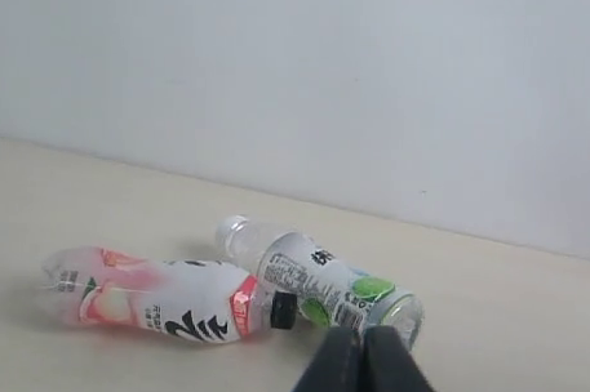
Is the pink-white bottle at (x=189, y=299) too broad to fit between fingers with a 5.3 in opening? (Y/N)
N.
Toward the pink-white bottle at (x=189, y=299): must the black cap at (x=284, y=304) shift left or right in the frame?
Left.
